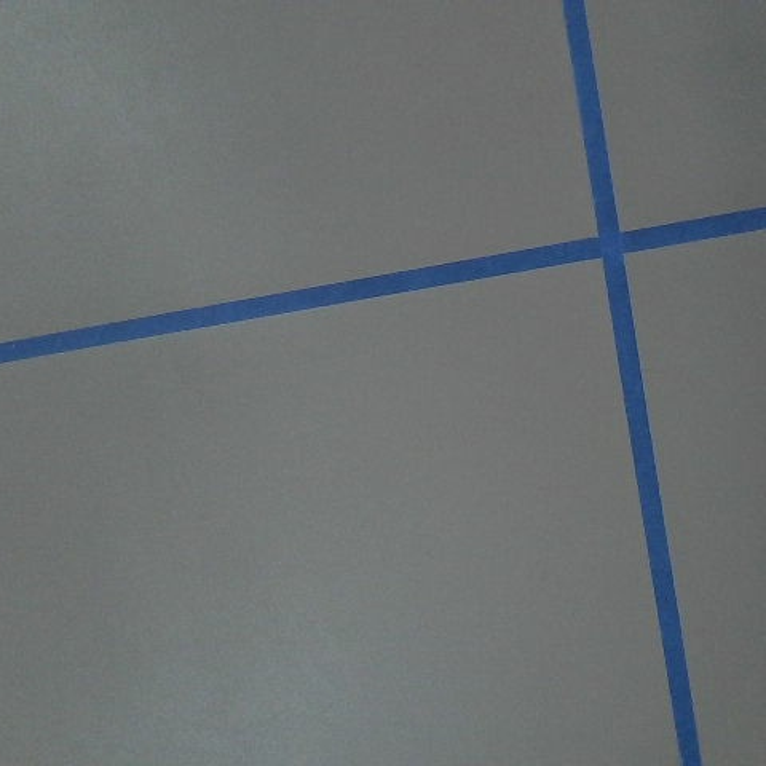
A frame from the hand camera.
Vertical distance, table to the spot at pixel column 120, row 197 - 0.000m
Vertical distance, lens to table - 0.363m
